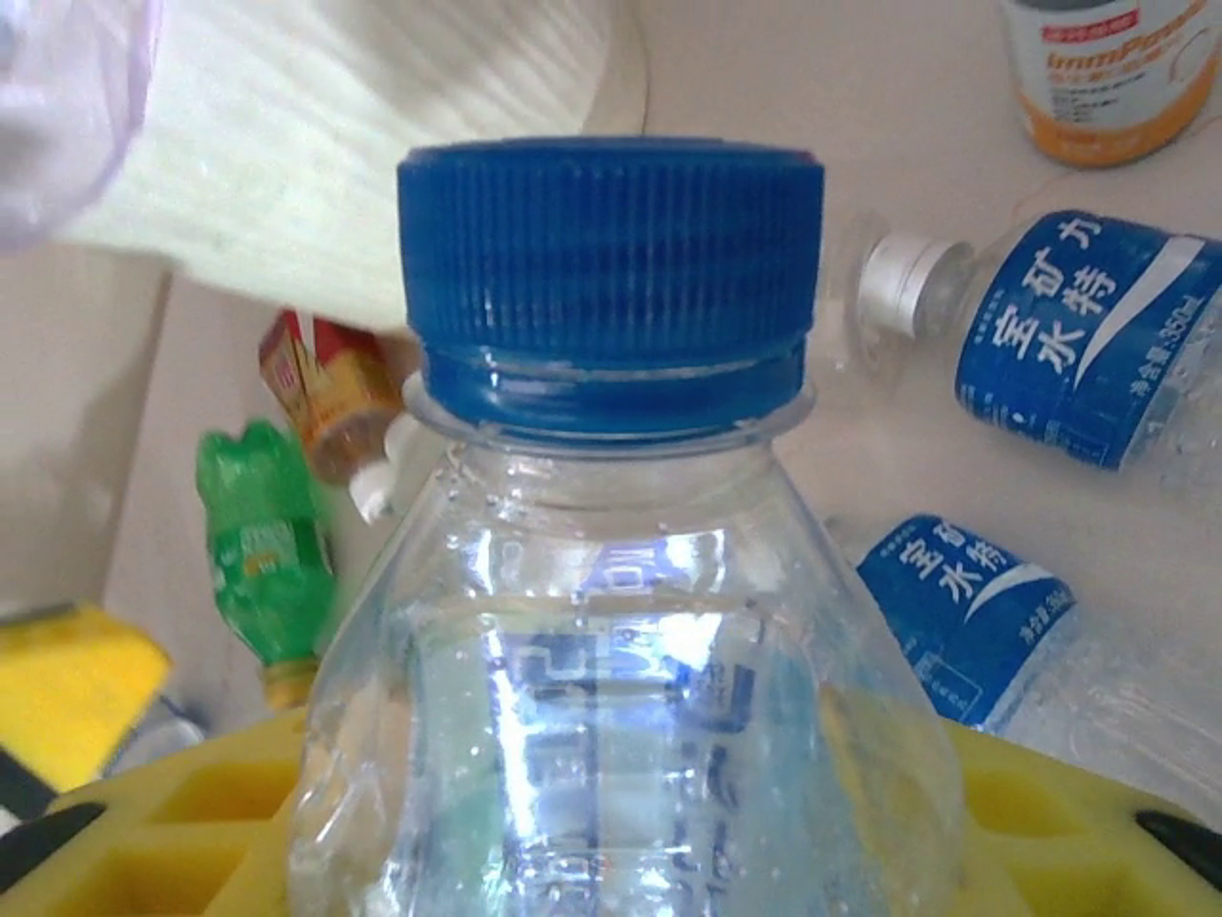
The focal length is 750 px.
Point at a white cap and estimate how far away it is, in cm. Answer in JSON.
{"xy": [905, 258], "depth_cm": 22.9}
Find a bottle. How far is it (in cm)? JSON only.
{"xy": [273, 583], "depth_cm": 39.1}
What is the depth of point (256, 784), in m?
0.07
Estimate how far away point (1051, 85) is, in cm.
21.0
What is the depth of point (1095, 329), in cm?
18.3
